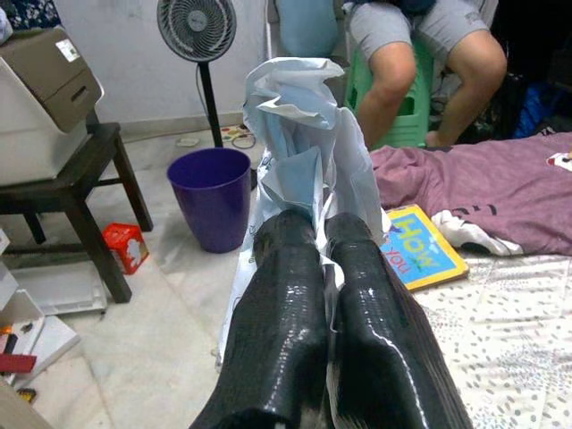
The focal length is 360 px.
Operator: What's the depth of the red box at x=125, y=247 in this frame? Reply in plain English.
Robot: In this image, the depth of the red box at x=125, y=247 is roughly 111.1 centimetres.
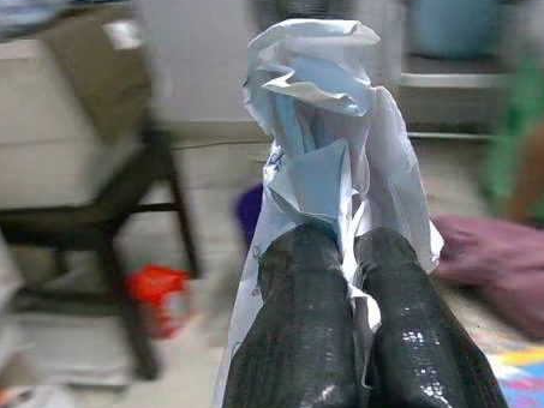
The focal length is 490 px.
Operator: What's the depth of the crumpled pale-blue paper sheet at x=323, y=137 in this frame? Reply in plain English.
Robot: In this image, the depth of the crumpled pale-blue paper sheet at x=323, y=137 is roughly 9.5 centimetres.
